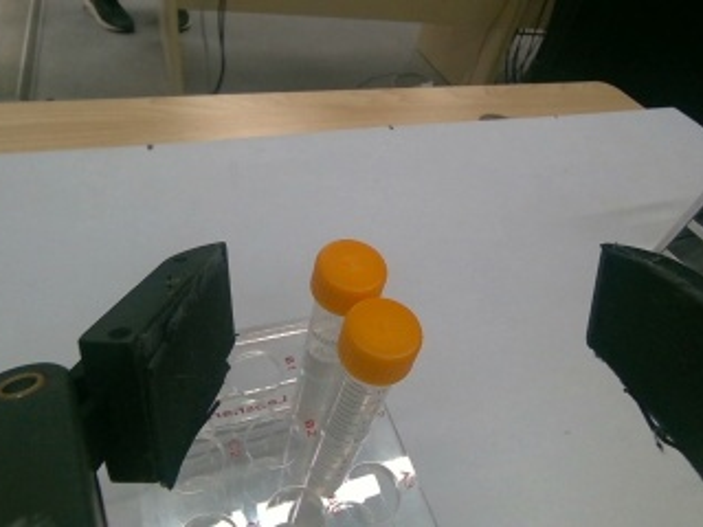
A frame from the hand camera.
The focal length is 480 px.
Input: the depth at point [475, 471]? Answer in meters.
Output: 0.22 meters
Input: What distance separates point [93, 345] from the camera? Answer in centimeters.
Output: 6 centimeters
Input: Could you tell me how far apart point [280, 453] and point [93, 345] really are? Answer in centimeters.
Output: 9 centimeters
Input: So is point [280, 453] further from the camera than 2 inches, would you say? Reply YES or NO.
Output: YES
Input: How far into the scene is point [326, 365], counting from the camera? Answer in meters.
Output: 0.15 meters
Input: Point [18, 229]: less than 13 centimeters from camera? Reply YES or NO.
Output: NO
